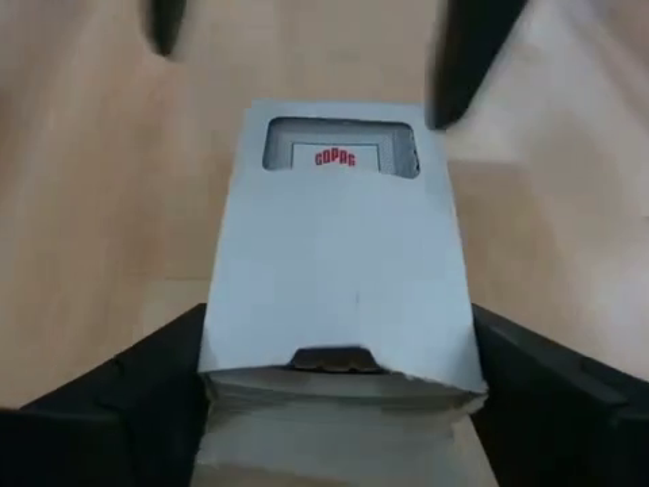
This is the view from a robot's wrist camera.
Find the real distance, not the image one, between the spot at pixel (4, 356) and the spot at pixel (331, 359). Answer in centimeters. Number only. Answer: 7.8
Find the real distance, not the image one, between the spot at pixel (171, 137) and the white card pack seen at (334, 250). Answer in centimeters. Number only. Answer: 9.4
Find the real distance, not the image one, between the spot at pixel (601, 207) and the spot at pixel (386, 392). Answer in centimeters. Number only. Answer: 13.7
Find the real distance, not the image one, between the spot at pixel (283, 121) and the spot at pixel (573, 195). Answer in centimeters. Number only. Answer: 11.9
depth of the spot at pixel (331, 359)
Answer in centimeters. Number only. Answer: 8.2
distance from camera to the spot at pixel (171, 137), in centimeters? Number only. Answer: 15.6
